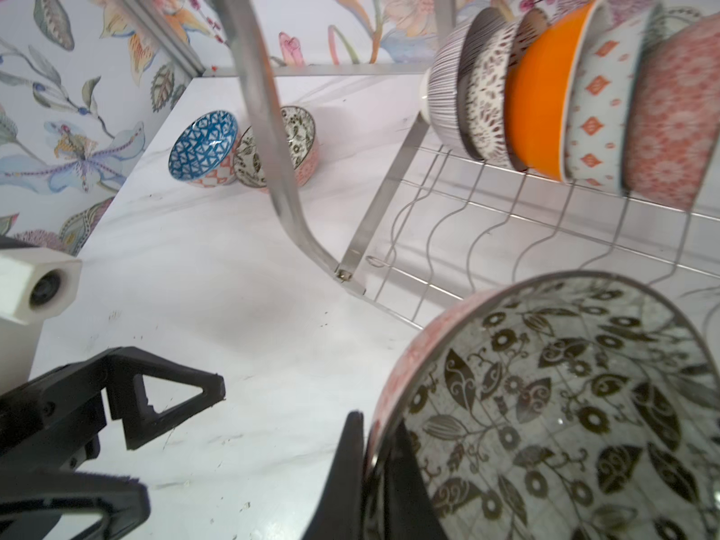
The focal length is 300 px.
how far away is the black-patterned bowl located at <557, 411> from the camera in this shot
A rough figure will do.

128 millimeters

